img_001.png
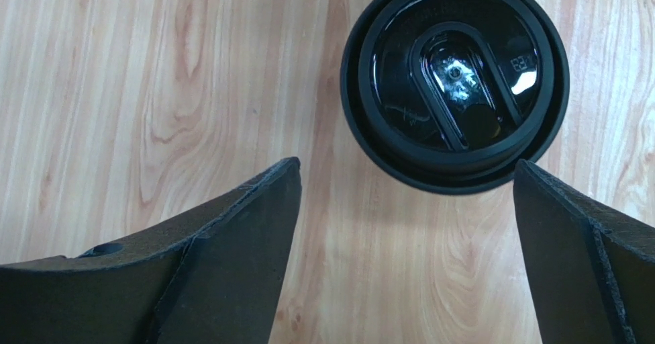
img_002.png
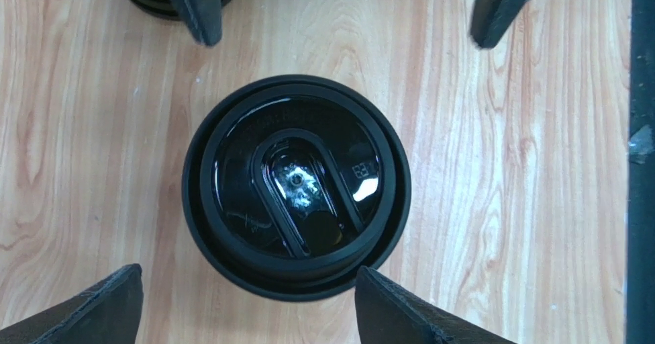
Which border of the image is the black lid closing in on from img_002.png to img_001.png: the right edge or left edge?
right edge
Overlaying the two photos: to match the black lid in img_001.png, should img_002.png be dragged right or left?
right
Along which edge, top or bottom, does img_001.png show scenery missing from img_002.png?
bottom
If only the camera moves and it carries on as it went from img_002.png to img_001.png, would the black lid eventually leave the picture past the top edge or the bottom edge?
the top edge
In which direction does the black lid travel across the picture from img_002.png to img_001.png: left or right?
right
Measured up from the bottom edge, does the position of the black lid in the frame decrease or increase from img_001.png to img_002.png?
decrease
